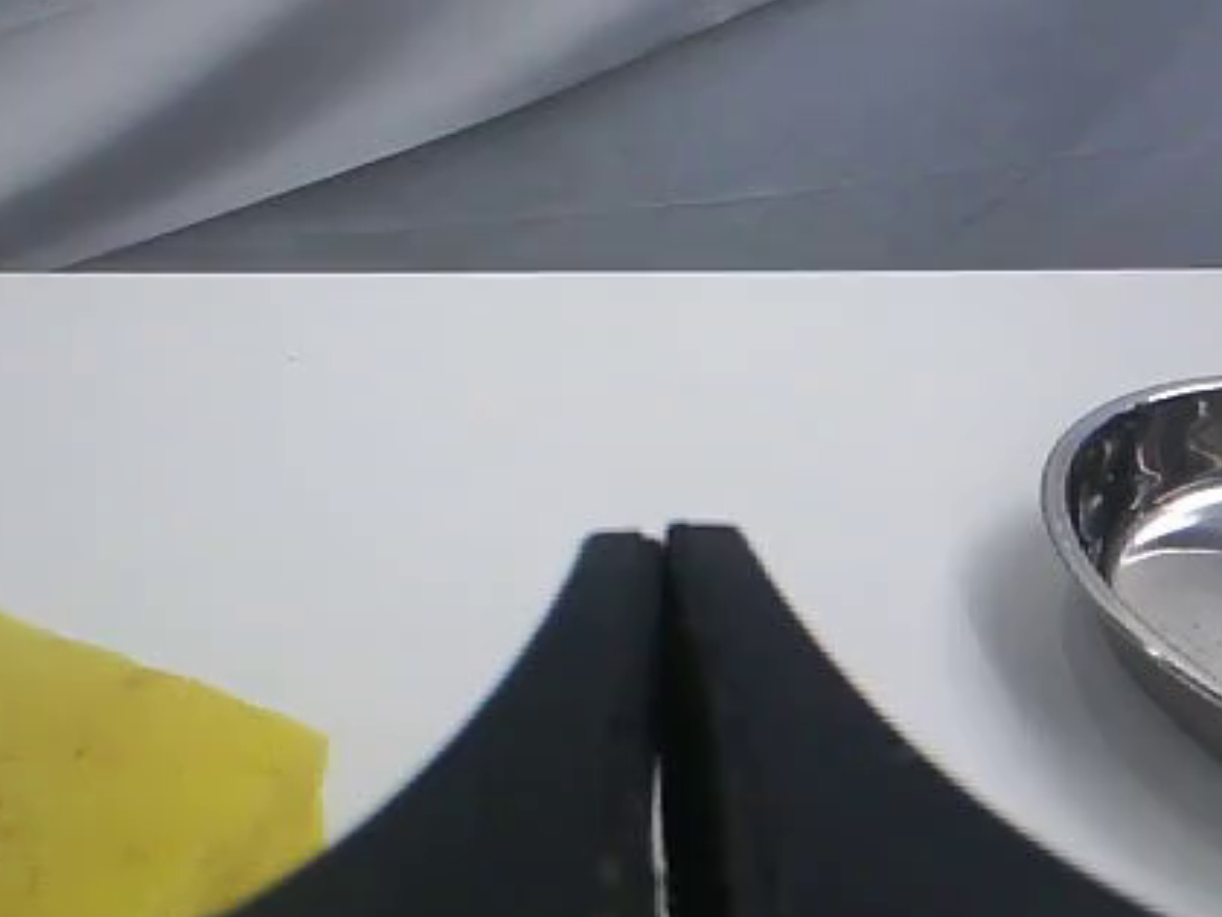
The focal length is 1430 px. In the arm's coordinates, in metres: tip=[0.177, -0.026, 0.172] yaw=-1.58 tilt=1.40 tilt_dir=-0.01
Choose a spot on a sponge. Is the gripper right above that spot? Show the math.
Sponge: at (1, 839)
Going straight down, the gripper lands: below the picture
Error right in the picture ≈ -0.121 m
Error up in the picture ≈ 0.105 m
Picture right, in the arm's axes = (cos(yaw), sin(yaw)) = (cos(-1.58), sin(-1.58)) = (-0.009, -1.000)
Picture up, in the arm's axes = (-sin(yaw), cos(yaw)) = (1.000, -0.009)
Move = error right · picture right + error up · picture up = -0.121 · (-0.009, -1.000) + 0.105 · (1.000, -0.009) = (0.106, 0.120) m
Target = tip + move = (0.177, -0.026) + (0.106, 0.120) = (0.283, 0.094) m
Distance to move = √(0.106² + 0.120²) = 0.160 m
Lined up (within 0.02 m)? 0.160 ≥ 0.02, so no
